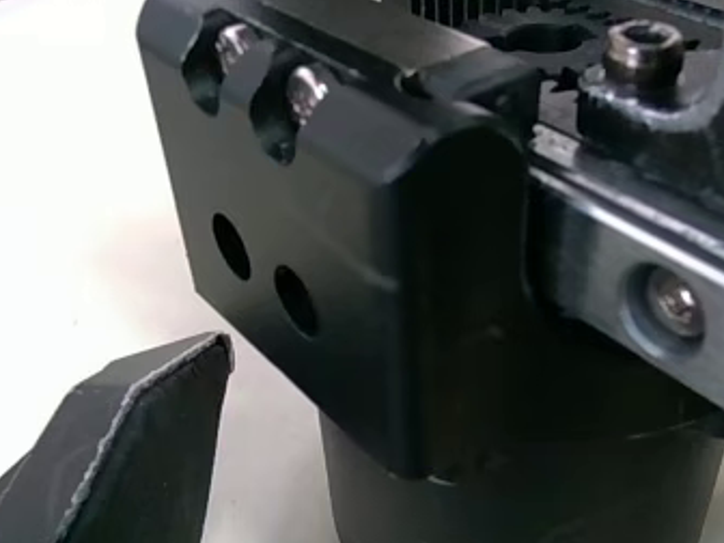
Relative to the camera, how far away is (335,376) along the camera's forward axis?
0.062 metres

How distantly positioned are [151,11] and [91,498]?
0.038m

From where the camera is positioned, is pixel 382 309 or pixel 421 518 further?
pixel 421 518

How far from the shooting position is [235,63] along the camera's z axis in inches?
2.43

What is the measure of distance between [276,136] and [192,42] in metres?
0.011

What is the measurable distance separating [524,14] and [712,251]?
3.6cm

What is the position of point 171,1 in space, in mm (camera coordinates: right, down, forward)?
(-15, -21, 68)

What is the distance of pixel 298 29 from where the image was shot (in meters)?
0.062

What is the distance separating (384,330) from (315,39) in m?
0.021

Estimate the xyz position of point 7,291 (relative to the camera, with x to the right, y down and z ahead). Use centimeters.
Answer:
(-5.7, 0.3, 14.3)

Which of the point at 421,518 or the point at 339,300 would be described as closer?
the point at 339,300

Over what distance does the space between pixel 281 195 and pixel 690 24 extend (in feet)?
0.133

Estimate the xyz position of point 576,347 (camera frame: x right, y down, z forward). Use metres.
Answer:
(0.016, 0.006, 0.062)

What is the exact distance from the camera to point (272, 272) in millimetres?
63

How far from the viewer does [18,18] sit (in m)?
0.245

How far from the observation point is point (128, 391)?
7.8 centimetres

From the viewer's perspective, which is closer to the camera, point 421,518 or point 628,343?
point 628,343

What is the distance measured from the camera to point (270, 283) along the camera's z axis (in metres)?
0.064

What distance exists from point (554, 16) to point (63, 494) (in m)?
0.057

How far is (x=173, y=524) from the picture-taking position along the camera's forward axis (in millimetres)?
84

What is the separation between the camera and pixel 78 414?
0.074m
